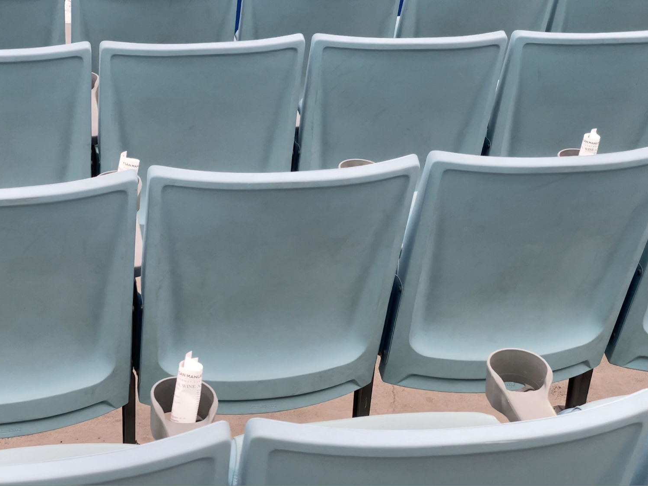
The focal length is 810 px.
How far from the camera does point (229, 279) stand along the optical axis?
1.53 meters

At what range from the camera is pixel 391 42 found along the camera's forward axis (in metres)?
2.16

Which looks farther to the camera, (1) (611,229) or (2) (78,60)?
(2) (78,60)

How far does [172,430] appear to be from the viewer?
1213 mm

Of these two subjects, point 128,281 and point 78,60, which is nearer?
point 128,281

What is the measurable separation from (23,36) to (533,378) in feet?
6.69

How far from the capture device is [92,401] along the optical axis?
1.60m

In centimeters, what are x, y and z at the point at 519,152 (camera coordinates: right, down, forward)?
(60, -28, 251)

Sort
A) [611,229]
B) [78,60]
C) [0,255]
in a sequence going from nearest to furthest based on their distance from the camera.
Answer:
[0,255] < [611,229] < [78,60]

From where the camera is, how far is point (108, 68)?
2.01 meters

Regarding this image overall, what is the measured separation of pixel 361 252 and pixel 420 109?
2.84ft

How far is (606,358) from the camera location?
1951 millimetres

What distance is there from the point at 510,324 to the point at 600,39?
3.16ft

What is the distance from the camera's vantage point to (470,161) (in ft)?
4.86

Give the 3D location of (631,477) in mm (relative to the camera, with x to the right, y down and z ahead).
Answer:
(402, 306, 1067)

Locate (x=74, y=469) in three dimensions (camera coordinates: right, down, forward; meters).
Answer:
(-0.25, 0.23, 0.80)

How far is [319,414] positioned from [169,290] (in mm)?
917

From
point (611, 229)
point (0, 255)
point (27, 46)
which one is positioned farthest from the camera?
point (27, 46)

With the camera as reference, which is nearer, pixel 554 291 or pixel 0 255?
pixel 0 255

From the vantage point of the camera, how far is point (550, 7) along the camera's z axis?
3203mm

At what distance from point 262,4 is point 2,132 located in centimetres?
109

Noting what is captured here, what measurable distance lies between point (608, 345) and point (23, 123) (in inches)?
61.5

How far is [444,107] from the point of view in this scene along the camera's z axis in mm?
2321
